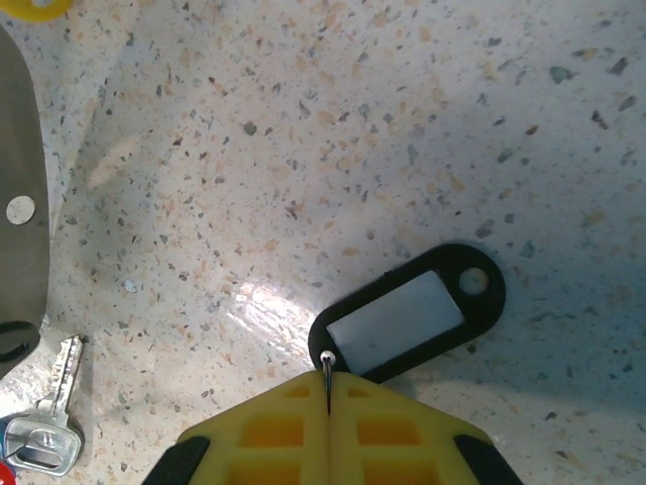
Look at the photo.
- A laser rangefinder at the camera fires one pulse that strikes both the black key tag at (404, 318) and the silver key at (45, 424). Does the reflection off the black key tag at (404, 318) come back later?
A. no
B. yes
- A. no
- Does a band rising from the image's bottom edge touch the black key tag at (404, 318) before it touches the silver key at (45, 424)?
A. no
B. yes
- A. no
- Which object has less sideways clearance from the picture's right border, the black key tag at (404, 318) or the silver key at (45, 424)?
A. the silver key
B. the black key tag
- B. the black key tag
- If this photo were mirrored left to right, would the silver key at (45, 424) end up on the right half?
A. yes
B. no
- A. yes
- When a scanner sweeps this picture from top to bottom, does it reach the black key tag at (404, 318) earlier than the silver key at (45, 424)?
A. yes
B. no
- A. yes
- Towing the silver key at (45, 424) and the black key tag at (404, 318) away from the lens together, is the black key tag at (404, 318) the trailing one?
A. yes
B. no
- A. yes
